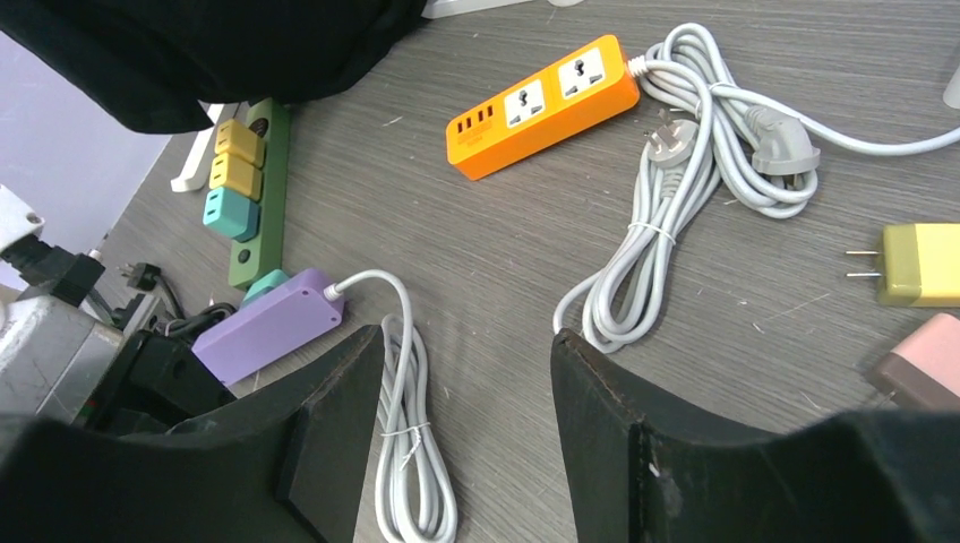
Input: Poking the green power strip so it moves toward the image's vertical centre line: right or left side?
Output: left
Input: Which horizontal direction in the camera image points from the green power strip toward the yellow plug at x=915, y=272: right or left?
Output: right
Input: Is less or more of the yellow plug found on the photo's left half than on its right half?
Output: less
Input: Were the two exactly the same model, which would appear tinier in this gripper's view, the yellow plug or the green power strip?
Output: the green power strip
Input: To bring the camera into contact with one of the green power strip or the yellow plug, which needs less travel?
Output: the yellow plug
